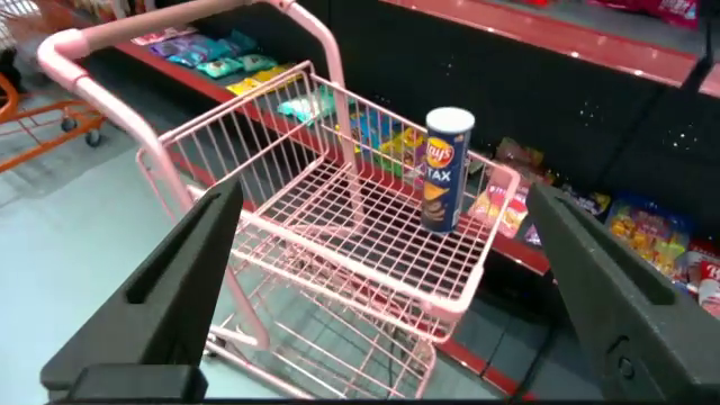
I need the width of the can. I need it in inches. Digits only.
2.3
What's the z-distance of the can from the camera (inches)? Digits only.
21.6
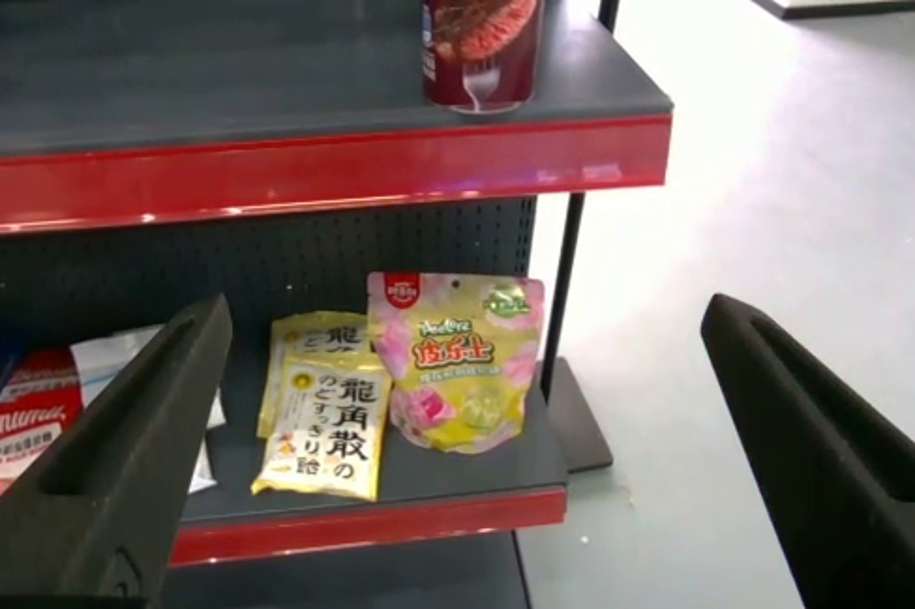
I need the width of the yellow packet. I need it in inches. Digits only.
4.7
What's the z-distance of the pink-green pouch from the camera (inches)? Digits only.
24.6
